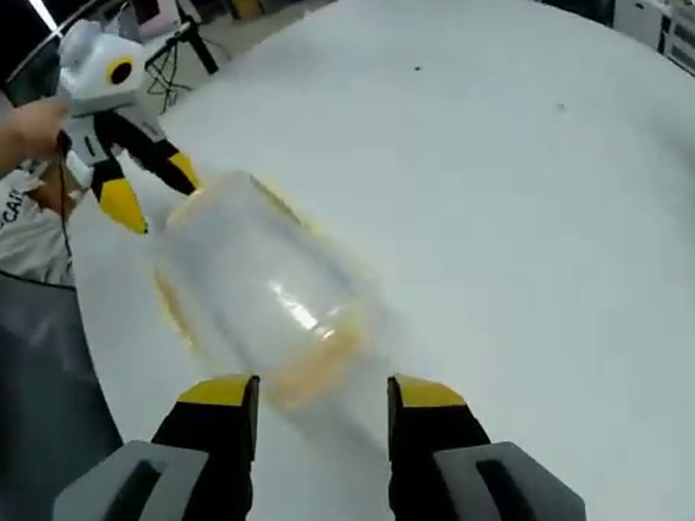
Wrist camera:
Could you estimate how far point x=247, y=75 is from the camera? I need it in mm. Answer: 514 millimetres
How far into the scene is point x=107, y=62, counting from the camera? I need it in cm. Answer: 14.9 centimetres
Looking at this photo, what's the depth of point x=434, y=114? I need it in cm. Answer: 31.7 centimetres
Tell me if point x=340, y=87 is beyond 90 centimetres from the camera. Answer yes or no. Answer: no
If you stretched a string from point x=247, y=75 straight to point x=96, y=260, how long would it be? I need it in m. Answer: 0.454 metres
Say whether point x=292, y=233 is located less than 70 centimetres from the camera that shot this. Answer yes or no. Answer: yes
